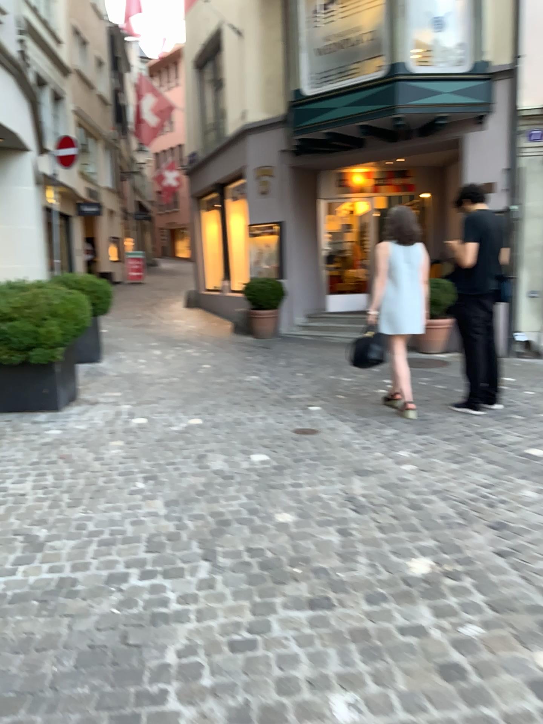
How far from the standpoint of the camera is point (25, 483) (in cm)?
353

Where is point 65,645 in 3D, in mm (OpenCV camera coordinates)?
(-697, 988, 2059)

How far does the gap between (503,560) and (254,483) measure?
1449mm

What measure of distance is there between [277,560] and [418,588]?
0.61 metres

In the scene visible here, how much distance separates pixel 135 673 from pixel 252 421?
3045 mm

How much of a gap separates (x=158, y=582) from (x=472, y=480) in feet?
6.50

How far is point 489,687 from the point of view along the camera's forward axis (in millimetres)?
1834

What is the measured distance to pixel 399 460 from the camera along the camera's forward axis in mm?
3934

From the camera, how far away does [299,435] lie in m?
4.52

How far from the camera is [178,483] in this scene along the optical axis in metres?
3.54

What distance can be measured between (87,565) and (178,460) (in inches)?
53.9

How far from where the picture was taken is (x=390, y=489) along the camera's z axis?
344cm

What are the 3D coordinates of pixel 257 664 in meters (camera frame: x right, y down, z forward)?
(-0.04, 0.99, 1.94)

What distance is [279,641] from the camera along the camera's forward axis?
2055 mm

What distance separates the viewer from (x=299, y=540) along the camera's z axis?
282 centimetres

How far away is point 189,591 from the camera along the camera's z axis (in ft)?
7.82

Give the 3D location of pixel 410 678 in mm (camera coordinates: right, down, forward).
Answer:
(432, 1004, 1875)
